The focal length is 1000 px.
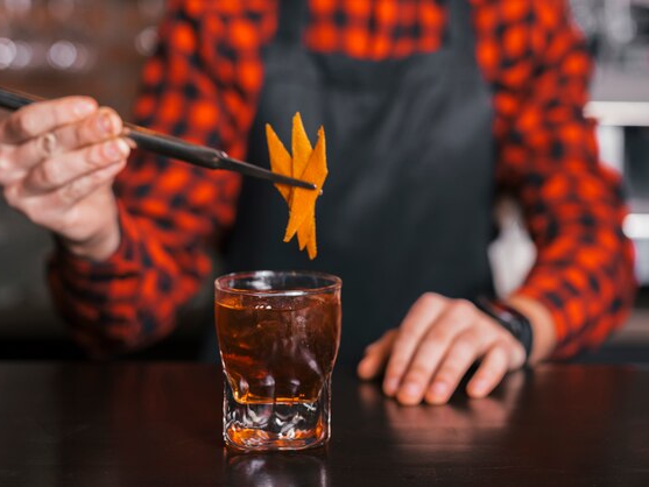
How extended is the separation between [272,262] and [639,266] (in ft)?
4.27

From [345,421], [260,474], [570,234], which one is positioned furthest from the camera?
[570,234]

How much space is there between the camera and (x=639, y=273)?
8.28 ft

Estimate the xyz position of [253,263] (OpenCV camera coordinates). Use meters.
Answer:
(-0.11, 0.03, 1.58)

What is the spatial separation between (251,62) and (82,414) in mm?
815

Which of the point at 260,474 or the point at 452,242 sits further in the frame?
the point at 452,242

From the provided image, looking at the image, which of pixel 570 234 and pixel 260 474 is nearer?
pixel 260 474

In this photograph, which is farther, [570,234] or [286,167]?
[570,234]

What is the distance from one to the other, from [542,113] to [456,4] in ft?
0.75

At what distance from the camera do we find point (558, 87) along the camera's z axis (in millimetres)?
1639

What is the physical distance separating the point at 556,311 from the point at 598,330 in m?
0.13

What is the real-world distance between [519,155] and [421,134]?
17 centimetres

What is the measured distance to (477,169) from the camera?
1.63 metres

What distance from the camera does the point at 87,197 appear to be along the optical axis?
113 cm

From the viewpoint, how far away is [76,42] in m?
3.06

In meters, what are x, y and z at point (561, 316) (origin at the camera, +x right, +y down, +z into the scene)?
(0.33, 0.10, 1.37)

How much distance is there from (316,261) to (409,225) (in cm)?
16

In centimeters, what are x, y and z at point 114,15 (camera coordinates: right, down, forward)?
(-65, -71, 308)

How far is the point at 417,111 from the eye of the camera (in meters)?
1.62

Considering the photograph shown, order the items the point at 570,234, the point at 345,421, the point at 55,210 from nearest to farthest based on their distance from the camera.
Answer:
the point at 345,421 → the point at 55,210 → the point at 570,234

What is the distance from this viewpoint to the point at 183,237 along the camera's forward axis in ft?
5.10

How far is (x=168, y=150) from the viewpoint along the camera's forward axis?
0.88 metres

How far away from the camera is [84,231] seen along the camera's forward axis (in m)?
1.17
